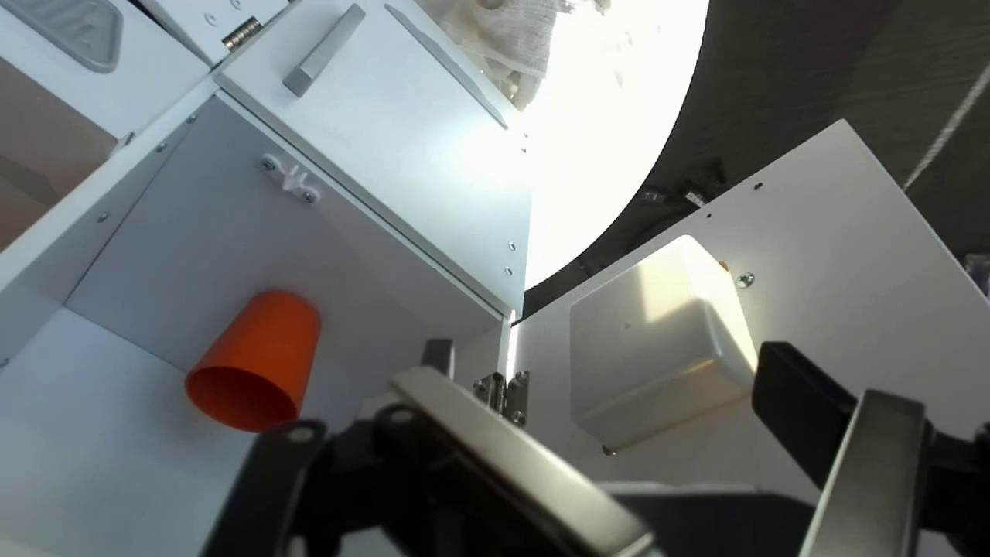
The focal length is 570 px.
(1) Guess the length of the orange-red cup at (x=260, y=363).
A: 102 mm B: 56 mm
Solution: A
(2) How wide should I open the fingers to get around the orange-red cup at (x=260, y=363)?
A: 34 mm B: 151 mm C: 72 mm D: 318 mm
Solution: C
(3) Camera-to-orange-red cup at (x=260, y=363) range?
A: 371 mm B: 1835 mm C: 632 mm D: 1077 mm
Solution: A
